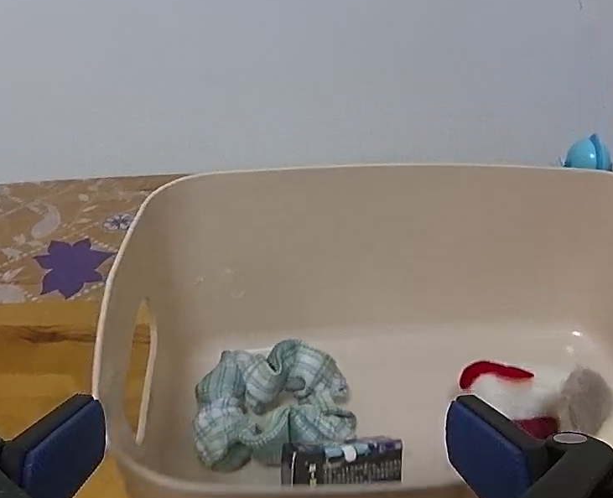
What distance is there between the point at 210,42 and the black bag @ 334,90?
Not found.

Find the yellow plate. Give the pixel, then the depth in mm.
Not in frame.

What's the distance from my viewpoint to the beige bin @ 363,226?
Approximately 352 mm.

